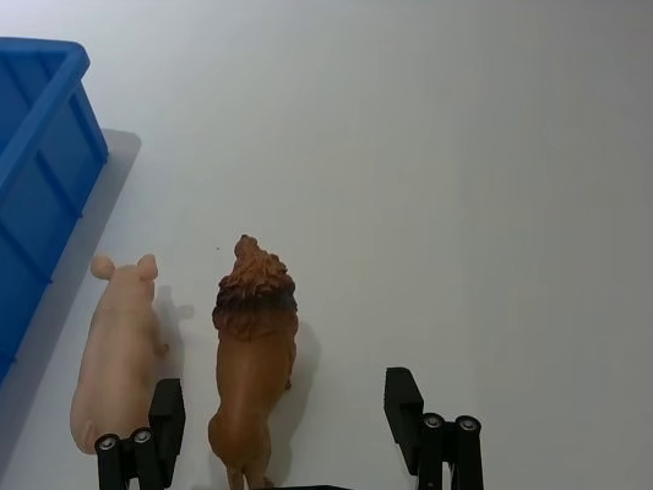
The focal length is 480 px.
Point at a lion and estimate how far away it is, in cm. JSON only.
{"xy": [254, 353], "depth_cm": 17.7}
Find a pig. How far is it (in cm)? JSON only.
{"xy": [120, 353], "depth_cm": 18.5}
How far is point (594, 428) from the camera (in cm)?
20.9
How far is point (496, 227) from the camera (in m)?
0.27
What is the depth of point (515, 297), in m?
0.25
